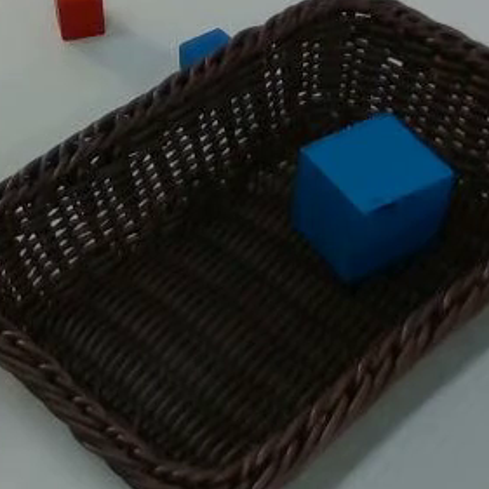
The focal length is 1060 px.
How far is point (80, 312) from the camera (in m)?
0.513
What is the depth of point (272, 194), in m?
0.559
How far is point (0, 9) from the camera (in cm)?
71.0
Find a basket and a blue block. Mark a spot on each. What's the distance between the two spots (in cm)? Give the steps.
Basket: at (134, 274), depth ≈ 52.9 cm
Blue block: at (369, 200), depth ≈ 47.0 cm
Difference in the image plane ≈ 10.7 cm
Depth difference = 52.9 - 47.0 = 5.9 cm
Distance = √(difference in the image plane² + depth difference²) = √(10.7² + 5.9²) = 12.2 cm
